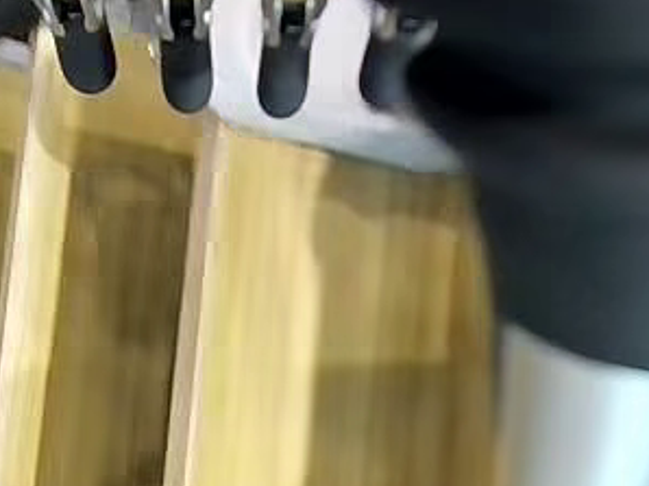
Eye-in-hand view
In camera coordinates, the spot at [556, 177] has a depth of 67 mm.
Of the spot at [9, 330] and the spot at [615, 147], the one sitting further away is the spot at [9, 330].
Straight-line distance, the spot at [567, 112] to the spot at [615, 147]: 5 mm.
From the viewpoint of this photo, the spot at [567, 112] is 64 mm away.
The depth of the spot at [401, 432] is 403 mm.
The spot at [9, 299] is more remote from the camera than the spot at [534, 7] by 345 mm.
